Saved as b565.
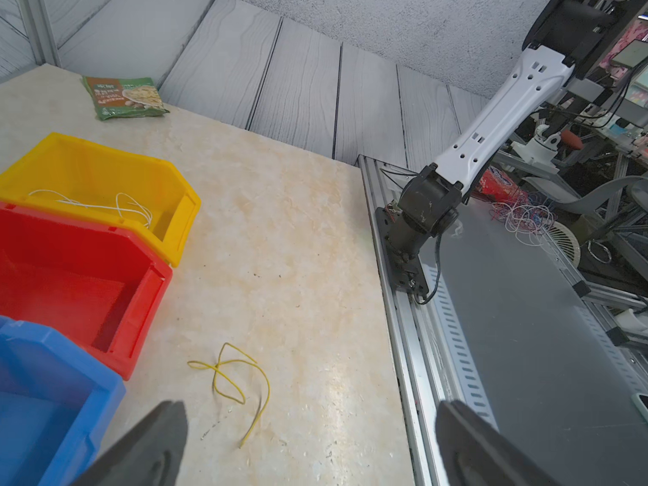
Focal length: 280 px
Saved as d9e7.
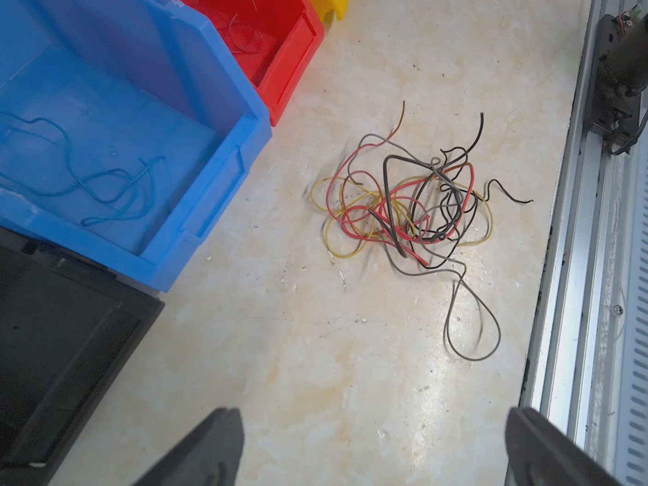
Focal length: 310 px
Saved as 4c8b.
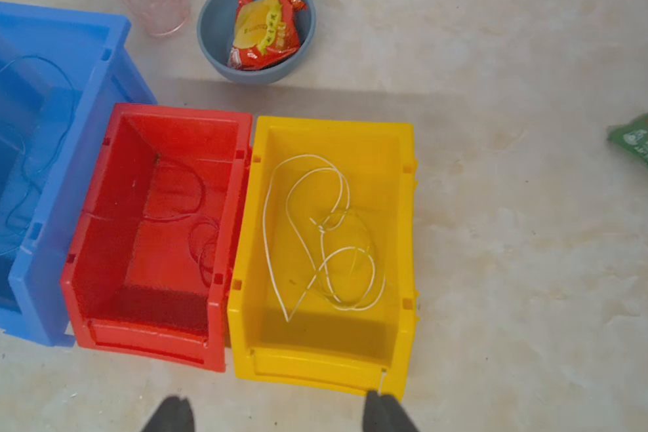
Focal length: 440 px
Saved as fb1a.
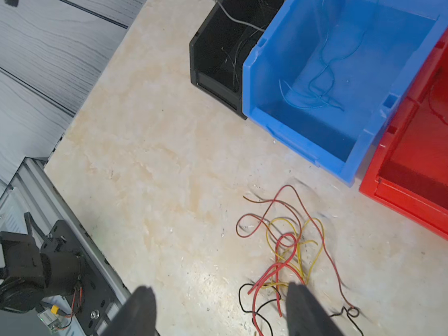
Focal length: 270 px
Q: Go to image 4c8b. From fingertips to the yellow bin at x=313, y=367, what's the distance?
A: About 9.2 inches straight-line.
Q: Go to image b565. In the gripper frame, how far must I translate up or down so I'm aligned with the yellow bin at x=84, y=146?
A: A correction of 1.3 inches up.
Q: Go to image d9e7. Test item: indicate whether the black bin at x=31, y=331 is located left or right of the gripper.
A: Going by the photo, left.
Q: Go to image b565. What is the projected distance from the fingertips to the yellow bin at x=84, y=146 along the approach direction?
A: About 11.7 inches along the axis.
